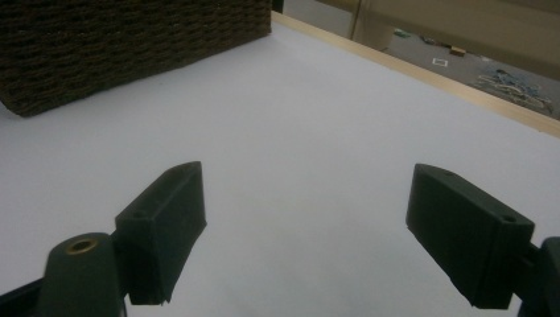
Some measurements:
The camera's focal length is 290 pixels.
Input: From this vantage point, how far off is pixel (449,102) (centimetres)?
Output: about 37.2 centimetres
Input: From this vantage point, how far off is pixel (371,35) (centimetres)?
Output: about 183.4 centimetres
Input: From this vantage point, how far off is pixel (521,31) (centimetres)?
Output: about 119.6 centimetres
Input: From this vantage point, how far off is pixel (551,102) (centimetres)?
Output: about 163.2 centimetres
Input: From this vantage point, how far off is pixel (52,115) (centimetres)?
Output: about 30.2 centimetres
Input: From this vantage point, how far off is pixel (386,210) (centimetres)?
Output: about 23.9 centimetres
